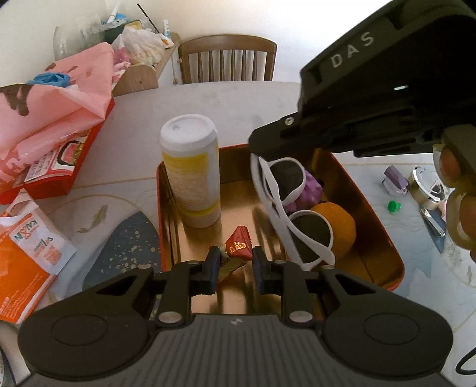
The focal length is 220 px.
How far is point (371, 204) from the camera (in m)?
0.259
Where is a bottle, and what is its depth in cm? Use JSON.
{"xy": [190, 170], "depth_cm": 16.0}
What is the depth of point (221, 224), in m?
0.236
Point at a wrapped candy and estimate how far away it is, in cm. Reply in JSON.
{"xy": [236, 247], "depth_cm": 14.8}
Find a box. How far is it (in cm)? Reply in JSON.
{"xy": [56, 167], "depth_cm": 16.1}
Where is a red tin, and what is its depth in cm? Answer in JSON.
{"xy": [384, 238], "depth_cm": 16.1}
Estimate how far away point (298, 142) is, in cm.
12.0
